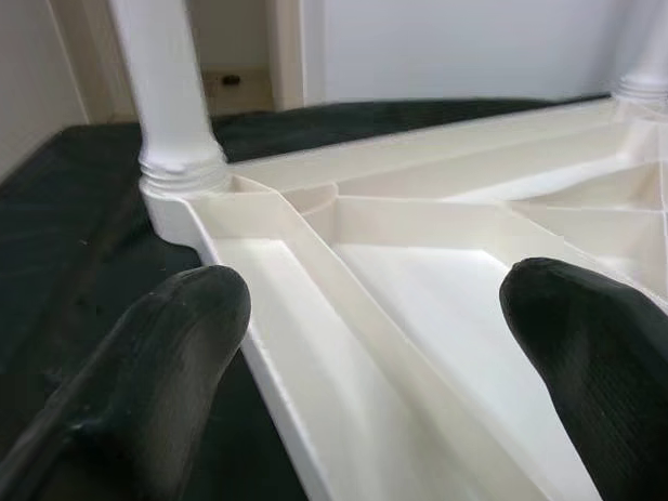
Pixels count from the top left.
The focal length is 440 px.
Less than 100 millimetres between the lens and the point at [437, 249]? Reply YES or NO.

NO.

How far is it from the point at [606, 279] over to the point at [53, 212]?

~341 millimetres

how far the point at [629, 248] from the point at [357, 396]

About 195 millimetres.

Need to know the nearer one: the point at [629, 248] or the point at [522, 271].

The point at [522, 271] is nearer the lens.

Guess how far the point at [357, 396] is from the lens.

About 160 millimetres.

How far back from the lens is the point at [606, 279]?

It's roughly 77 millimetres from the lens.

Distance of the point at [22, 259] from the lens?

It's about 263 millimetres away.

